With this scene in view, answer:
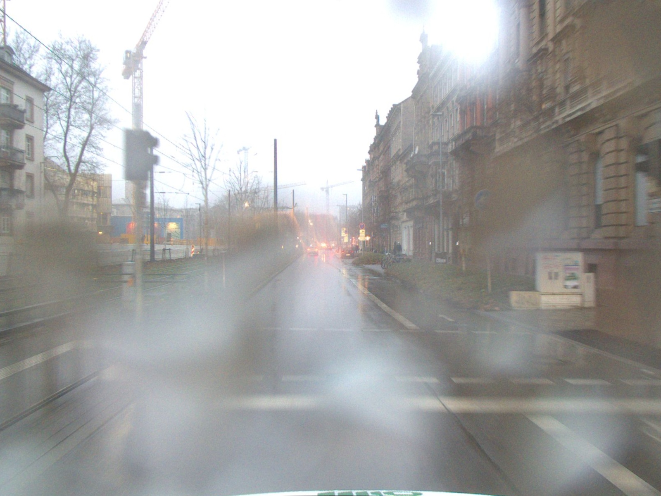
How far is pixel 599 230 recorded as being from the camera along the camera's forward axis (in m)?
25.8

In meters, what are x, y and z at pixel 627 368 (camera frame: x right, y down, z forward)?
(3.93, 1.52, 8.78)

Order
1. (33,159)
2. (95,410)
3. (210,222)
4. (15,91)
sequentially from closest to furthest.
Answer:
(95,410) → (210,222) → (15,91) → (33,159)

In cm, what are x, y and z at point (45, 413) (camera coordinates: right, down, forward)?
(-254, 141, 599)

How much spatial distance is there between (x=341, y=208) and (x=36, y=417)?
196ft

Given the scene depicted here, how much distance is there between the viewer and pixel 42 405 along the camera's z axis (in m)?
5.74

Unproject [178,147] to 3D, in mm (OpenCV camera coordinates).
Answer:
(-4361, -2753, 19186)

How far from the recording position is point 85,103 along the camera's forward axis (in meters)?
65.0

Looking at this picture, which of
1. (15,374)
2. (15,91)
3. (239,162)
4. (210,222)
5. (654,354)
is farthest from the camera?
(15,91)

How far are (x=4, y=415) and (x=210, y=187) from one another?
607 inches

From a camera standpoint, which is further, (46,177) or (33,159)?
(46,177)

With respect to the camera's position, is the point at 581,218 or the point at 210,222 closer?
the point at 210,222

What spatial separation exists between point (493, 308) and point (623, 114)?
10041 mm

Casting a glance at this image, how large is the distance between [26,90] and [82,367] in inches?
2225

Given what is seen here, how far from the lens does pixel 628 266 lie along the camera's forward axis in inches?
889

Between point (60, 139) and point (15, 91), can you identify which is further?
point (60, 139)

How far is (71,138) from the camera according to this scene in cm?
6582

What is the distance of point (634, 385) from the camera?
25.5 feet

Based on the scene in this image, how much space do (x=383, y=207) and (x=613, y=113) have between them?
41745mm

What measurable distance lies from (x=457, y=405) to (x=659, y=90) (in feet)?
56.0

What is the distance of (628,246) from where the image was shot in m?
22.7

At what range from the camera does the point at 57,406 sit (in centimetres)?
604

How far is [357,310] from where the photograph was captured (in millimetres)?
65018
